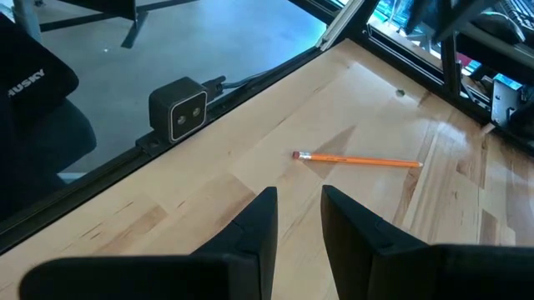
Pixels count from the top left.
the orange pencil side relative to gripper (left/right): Right
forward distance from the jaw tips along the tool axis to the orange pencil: 18.7 centimetres
